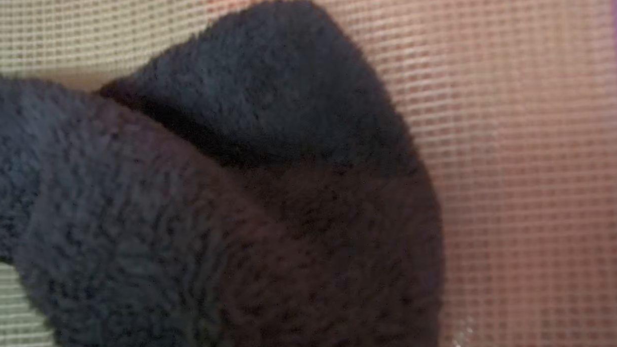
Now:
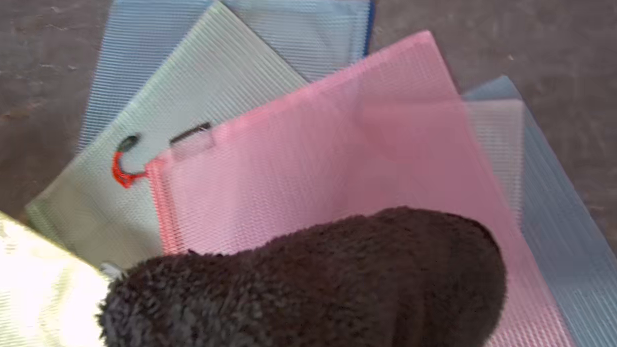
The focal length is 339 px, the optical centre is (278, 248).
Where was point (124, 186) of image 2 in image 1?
out of view
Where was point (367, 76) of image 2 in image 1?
out of view
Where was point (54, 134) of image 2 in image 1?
out of view
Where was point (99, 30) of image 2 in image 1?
out of view
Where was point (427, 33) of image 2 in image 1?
out of view
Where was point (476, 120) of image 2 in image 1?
out of view
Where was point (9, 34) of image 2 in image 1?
out of view
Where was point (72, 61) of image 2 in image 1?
out of view
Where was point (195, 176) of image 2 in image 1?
out of view
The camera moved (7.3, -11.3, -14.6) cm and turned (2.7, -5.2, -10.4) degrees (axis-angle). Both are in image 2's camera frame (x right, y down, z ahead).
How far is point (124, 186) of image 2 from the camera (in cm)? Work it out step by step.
Match in image 1: out of view, so can't triangulate
Depth ≈ 28.9 cm
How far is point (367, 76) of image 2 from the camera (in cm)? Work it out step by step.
Match in image 1: out of view, so can't triangulate
Depth ≈ 26.1 cm
